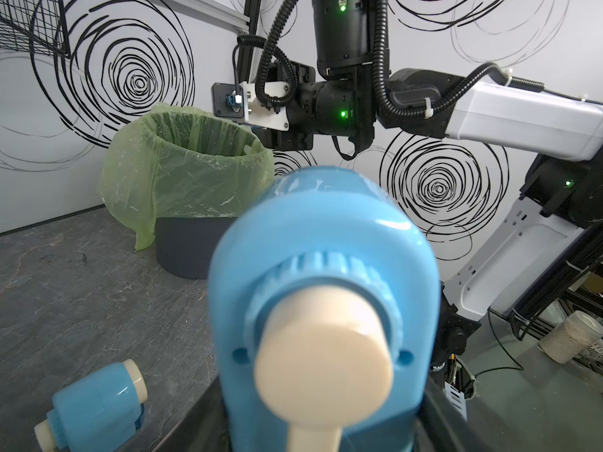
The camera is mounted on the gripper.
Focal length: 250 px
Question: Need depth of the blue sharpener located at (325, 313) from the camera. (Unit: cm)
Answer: The blue sharpener located at (325, 313) sits about 5.1 cm away.

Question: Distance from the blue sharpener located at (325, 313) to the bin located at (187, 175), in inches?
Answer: Around 14.4 in.

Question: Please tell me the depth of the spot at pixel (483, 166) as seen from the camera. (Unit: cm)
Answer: I'd say 59.6 cm.

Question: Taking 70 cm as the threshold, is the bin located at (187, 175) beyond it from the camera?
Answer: no

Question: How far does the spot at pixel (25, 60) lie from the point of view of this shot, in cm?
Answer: Estimated at 43.8 cm.

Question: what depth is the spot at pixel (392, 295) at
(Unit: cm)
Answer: That's 6.1 cm.

